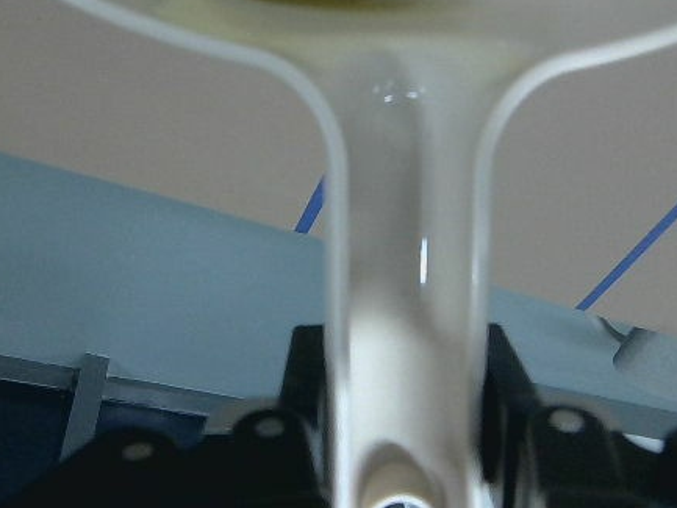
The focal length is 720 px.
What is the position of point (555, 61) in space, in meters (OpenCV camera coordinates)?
(0.041, -0.036, 0.134)

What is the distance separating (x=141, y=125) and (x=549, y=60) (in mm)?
312

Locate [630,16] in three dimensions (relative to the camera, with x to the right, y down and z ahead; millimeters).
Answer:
(57, -46, 139)

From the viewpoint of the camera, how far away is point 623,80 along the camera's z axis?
40.3cm

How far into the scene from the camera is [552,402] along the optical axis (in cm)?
11.4

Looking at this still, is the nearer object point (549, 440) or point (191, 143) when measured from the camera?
point (549, 440)

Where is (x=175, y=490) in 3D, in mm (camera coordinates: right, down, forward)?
(-22, 32, 100)

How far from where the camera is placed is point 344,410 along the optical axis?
136 millimetres

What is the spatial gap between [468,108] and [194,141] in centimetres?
30.1

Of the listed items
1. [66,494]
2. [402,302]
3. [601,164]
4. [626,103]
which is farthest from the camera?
[601,164]

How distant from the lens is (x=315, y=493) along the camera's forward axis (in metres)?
0.092

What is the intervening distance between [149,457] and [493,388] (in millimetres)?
60

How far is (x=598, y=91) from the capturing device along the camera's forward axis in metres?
0.407

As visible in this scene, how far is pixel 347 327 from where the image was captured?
0.451 feet

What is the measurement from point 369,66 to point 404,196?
25mm

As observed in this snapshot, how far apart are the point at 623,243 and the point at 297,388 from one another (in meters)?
0.414

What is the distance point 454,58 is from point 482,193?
1.05 inches

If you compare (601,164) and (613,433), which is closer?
(613,433)

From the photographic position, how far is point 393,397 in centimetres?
13.7

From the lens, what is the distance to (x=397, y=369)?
0.137 metres

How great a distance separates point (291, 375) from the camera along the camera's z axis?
0.130 meters

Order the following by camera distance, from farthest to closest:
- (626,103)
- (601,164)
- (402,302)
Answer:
1. (601,164)
2. (626,103)
3. (402,302)

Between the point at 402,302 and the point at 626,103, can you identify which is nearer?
the point at 402,302
